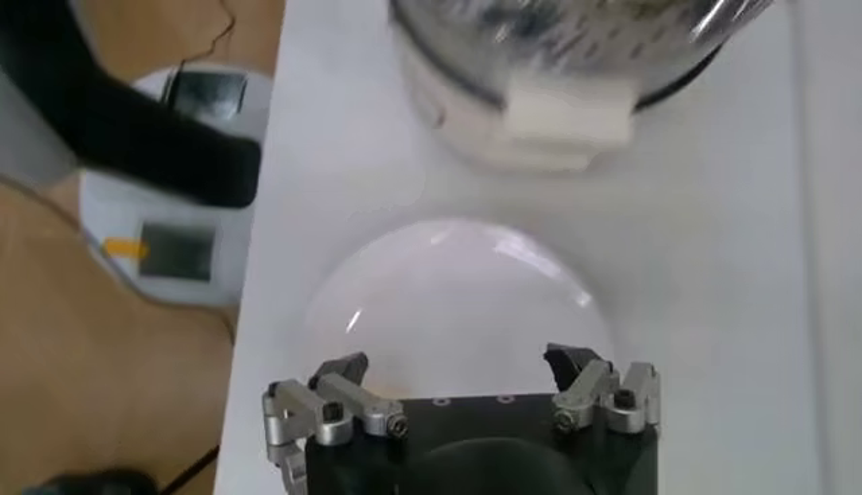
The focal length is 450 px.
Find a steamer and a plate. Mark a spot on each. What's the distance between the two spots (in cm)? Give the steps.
Steamer: at (566, 55), depth ≈ 26.9 cm
Plate: at (458, 303), depth ≈ 45.2 cm
Offset in the image plane ≈ 17.9 cm
Depth offset = 45.2 − 26.9 = 18.3 cm
Distance = √(offset in the image plane² + depth offset²) = √(17.9² + 18.3²) = 25.6 cm
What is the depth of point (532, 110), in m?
0.288
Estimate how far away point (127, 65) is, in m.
1.297
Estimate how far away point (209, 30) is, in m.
1.321
